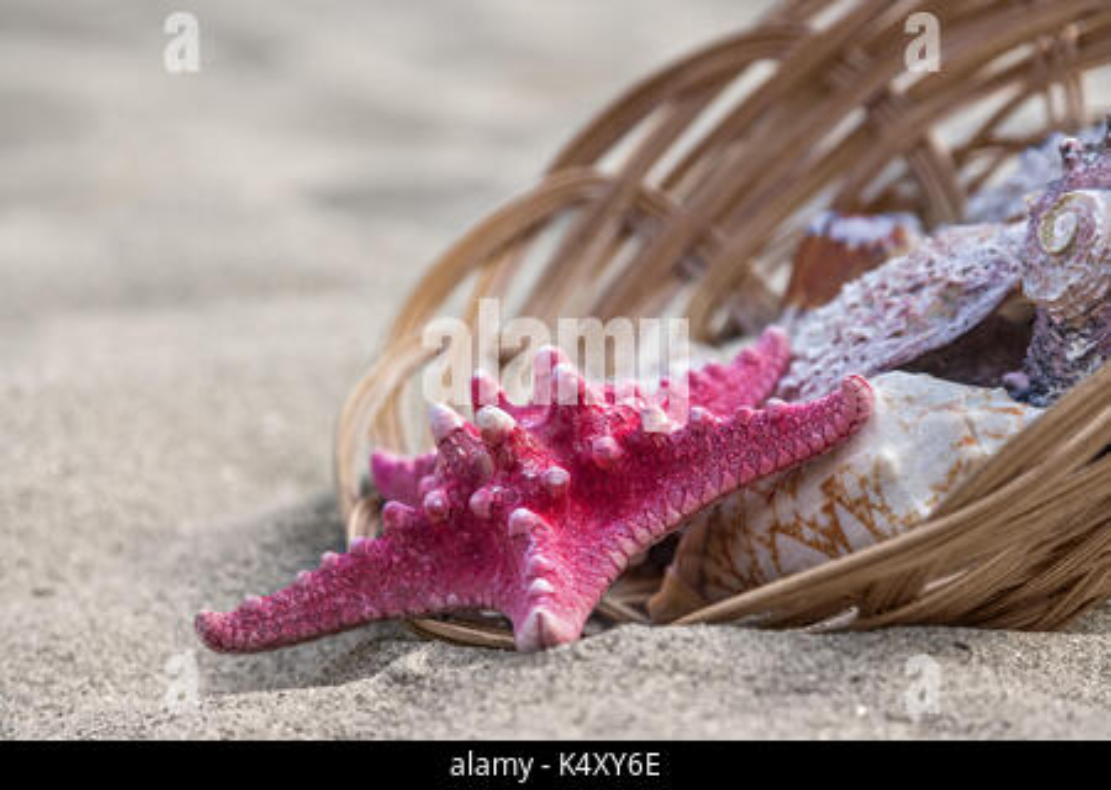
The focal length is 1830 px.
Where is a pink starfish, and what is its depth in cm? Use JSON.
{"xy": [546, 504], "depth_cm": 25.8}
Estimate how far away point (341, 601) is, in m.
0.263
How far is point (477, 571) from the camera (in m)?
0.261
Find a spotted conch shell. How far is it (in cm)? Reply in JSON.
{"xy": [843, 492], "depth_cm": 26.2}
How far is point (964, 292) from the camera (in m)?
0.286
